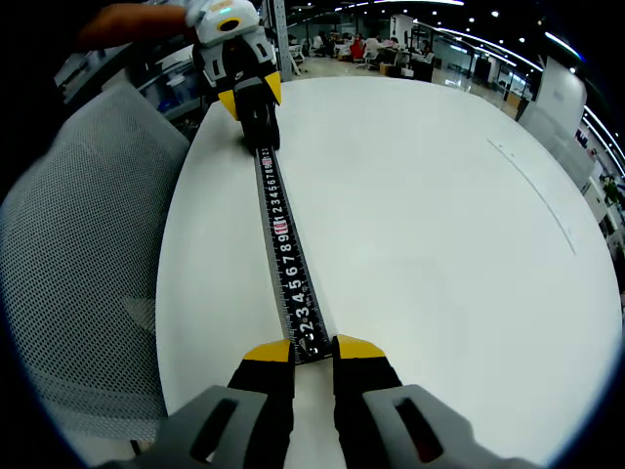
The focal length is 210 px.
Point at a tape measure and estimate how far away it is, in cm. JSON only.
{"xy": [296, 300], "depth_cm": 13.0}
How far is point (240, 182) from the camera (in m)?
0.217
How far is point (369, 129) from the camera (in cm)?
27.1
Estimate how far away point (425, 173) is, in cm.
21.3
